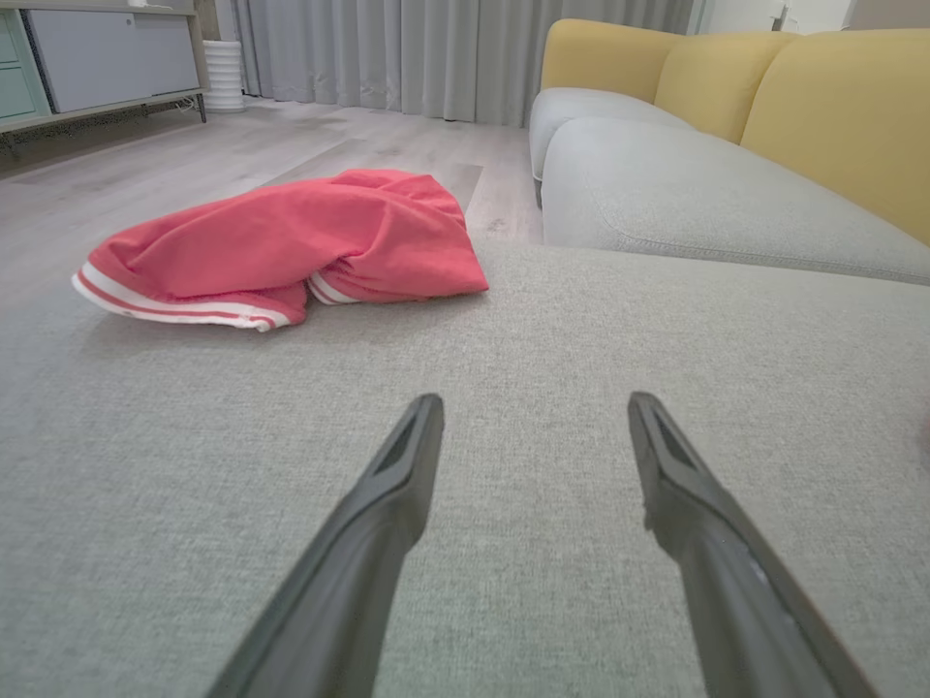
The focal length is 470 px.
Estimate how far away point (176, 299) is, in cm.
24.5
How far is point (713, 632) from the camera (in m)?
0.066
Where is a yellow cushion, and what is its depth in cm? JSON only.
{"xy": [715, 66], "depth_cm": 175.1}
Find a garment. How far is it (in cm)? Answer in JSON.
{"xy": [358, 234], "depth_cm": 25.1}
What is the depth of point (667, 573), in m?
0.165
